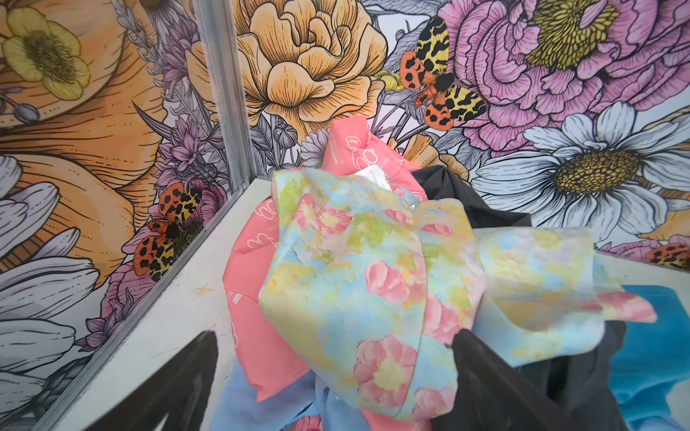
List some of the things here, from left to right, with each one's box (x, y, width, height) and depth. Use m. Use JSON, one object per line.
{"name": "blue cloth", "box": [210, 362, 161, 69], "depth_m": 0.221}
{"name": "pink printed fabric", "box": [223, 118, 208, 313], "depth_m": 0.216}
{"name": "floral pastel fabric", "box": [259, 169, 226, 252], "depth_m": 0.180}
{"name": "white cloth", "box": [353, 164, 39, 27], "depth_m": 0.332}
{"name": "black cloth", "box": [412, 165, 120, 63], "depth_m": 0.406}
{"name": "floral pastel fabric", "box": [473, 227, 183, 140], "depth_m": 0.193}

